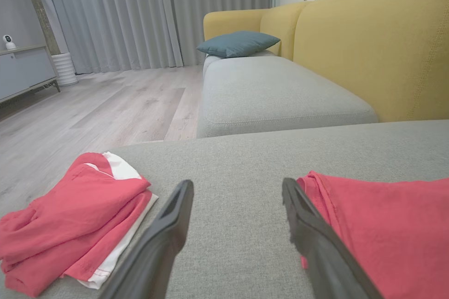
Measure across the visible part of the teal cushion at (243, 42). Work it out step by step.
Physical size: about 64.7 cm
Edge pixels: (197, 48), (279, 39)
Size in pixels = sqrt((279 - 197)^2 + (48 - 39)^2) = 82 px
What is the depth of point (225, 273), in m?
0.218
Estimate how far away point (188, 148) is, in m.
0.446
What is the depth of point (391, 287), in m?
0.175
